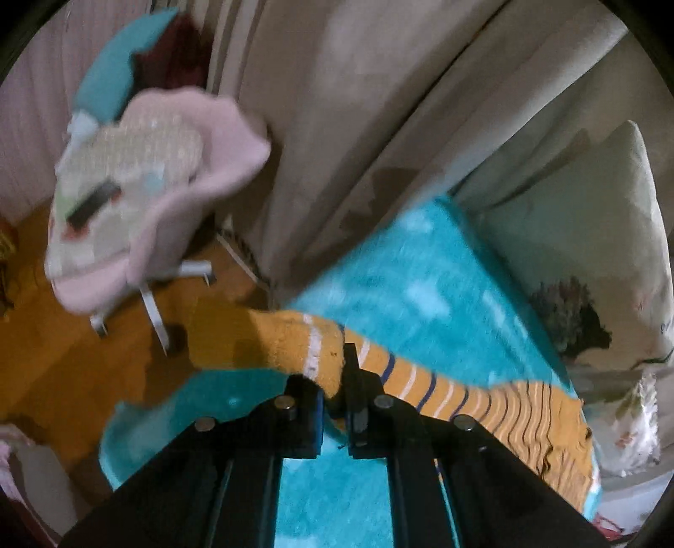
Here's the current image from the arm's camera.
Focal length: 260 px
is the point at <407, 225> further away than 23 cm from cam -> Yes
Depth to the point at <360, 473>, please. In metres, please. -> Approximately 0.173 m.
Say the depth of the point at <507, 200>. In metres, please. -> That's 0.267 m.
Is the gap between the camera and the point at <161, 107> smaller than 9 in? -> No
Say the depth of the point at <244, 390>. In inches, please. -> 6.5 in.
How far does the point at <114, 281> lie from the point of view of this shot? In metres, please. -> Looks like 0.413 m.
